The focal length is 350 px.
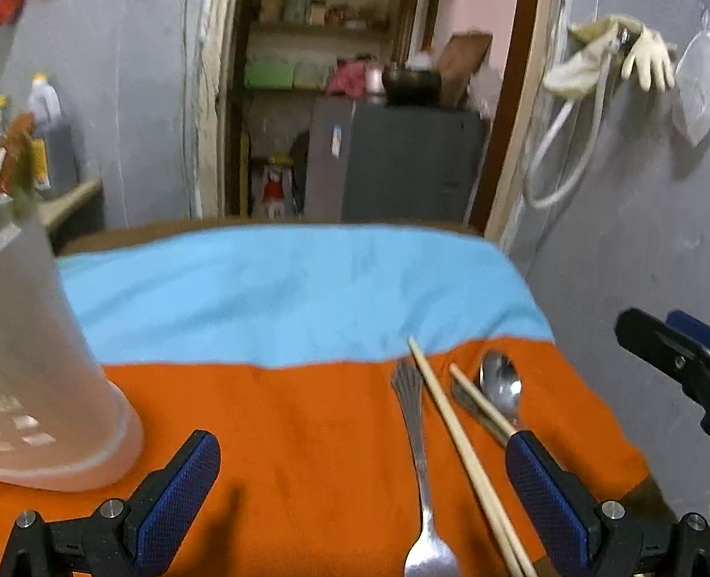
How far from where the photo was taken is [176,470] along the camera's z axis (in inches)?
3.12

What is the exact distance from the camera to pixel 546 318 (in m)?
0.860

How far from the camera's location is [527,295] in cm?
31.3

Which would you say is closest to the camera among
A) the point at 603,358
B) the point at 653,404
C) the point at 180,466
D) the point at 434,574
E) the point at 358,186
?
the point at 180,466

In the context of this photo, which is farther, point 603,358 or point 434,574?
point 603,358

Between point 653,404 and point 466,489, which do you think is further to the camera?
point 653,404

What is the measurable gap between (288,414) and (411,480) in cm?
7.4

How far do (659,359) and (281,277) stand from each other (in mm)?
248

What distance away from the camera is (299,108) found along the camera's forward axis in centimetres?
169.7

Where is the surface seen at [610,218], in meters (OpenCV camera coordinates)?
(0.578, -0.183, 0.639)

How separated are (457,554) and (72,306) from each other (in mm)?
295

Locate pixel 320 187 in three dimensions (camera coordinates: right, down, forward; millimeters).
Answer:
(-130, -391, 1311)

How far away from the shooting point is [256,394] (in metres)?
0.187

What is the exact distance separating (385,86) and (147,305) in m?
1.218

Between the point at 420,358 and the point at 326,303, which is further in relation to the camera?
the point at 326,303

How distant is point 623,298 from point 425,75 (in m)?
0.955

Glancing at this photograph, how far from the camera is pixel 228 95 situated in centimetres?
62.8

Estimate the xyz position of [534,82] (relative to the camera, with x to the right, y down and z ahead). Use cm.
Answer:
(42.1, -51.5, 66.1)

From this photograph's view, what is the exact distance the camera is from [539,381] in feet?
0.749

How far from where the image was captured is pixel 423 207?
3.932ft

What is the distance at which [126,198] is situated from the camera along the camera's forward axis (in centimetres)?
58.8

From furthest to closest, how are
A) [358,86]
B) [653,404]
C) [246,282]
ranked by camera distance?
[358,86] → [653,404] → [246,282]

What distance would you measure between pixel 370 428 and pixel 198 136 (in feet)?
2.067
